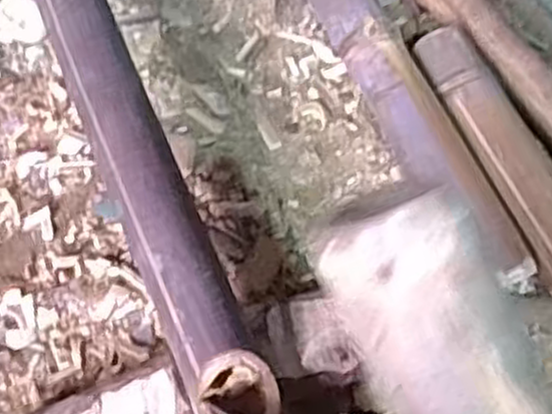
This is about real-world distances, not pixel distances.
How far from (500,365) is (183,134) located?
0.470m

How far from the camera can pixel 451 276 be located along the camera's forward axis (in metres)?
0.304

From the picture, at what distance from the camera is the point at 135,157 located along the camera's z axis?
59.5 cm

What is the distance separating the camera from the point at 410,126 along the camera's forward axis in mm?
700

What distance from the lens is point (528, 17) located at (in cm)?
80.9

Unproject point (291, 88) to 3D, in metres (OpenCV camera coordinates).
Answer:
(0.012, -0.115, 0.759)

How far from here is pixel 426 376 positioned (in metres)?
0.312

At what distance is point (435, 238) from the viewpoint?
30.5 centimetres

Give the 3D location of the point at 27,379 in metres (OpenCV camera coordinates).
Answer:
(-0.201, 0.138, 0.623)

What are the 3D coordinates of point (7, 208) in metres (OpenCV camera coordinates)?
(-0.238, 0.001, 0.670)

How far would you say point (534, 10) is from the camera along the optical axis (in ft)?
2.677

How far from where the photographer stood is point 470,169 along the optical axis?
2.260ft

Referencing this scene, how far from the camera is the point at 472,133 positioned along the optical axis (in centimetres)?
70.7
